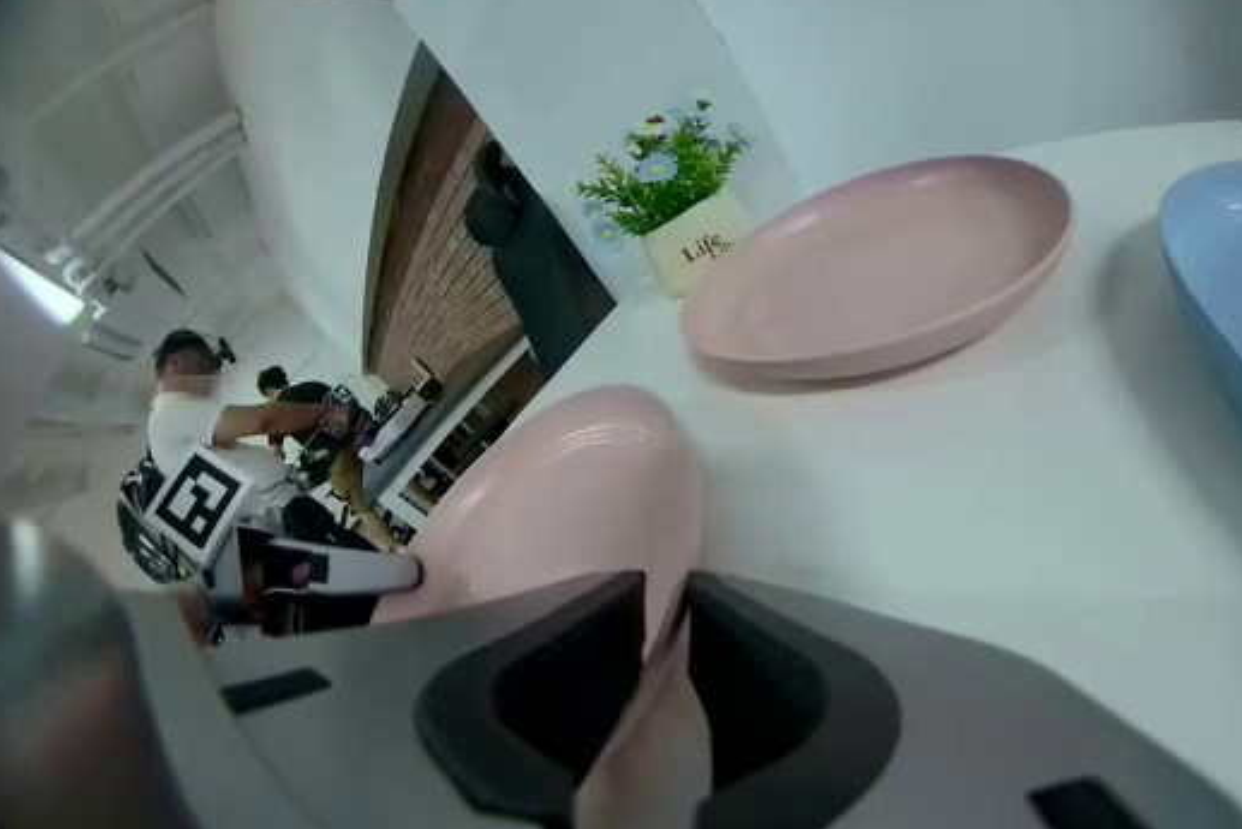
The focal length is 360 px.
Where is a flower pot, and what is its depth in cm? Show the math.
Pixel: (707, 229)
Edge pixels: (656, 270), (744, 216)
Size in pixels = √((744 - 656)² + (270 - 216)²) = 103 px
Physical size ≈ 10.5 cm
Distance from the camera = focal length · physical size / size in pixels = 360 · 10.5 / 103 = 36.7 cm
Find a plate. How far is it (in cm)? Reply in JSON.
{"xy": [894, 267], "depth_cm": 21.3}
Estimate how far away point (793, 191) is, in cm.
37.6
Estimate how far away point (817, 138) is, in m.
0.331
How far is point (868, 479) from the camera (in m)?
0.141
